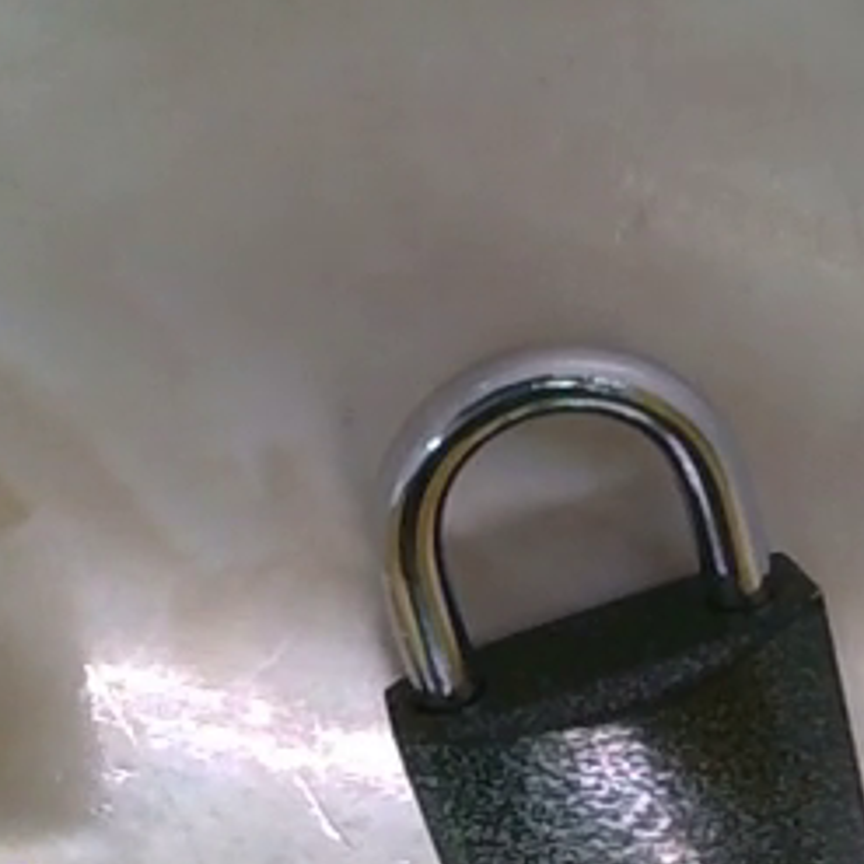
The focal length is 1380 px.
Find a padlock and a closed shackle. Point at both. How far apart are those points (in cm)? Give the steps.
Padlock: pixel (634, 788), depth ≈ 9.9 cm
Closed shackle: pixel (550, 418), depth ≈ 9.9 cm
Gap across the image ≈ 2.7 cm
Depth gap = 9.9 − 9.9 = 0.0 cm
Straight-line distance = √(gap across the image² + depth gap²) = √(2.7² + 0.0²) = 2.7 cm
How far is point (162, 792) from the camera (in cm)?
10.4
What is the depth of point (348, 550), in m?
0.10
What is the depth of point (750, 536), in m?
0.10
